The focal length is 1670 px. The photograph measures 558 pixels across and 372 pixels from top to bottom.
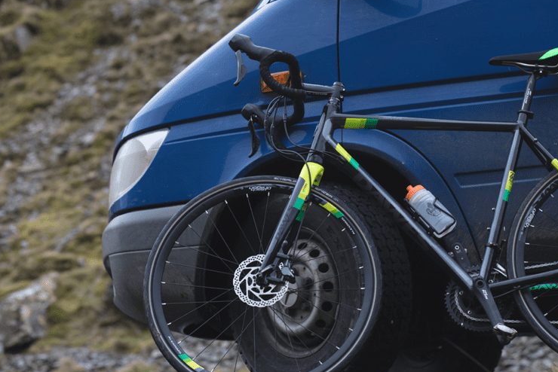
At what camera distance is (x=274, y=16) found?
7.71 meters

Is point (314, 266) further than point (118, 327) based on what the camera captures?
No

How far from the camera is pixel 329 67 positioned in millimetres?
7408

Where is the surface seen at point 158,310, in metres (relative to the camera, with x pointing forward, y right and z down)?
(6.96, -0.50, 0.52)

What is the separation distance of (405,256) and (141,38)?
1344 inches

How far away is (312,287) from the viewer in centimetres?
703

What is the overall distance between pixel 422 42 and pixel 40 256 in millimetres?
21426

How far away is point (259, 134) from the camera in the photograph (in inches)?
299

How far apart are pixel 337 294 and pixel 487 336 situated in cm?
219

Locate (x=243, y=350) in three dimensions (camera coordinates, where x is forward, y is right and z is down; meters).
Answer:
(7.45, -0.16, 0.73)

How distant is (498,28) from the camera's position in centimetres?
704

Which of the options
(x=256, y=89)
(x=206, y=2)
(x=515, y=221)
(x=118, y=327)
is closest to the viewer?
(x=515, y=221)

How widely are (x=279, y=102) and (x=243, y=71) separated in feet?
0.79

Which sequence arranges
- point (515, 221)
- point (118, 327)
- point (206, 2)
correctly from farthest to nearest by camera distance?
point (206, 2) → point (118, 327) → point (515, 221)

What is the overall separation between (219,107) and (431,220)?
58.6 inches

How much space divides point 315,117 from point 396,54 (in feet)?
1.55

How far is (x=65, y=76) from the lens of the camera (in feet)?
129

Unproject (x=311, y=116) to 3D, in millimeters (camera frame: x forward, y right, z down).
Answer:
(7423, 142, -309)

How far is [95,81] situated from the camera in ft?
126

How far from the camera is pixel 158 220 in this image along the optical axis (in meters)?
7.81

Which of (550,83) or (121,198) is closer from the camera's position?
(550,83)

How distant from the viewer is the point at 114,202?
8.37m

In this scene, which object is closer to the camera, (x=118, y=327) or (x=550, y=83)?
(x=550, y=83)
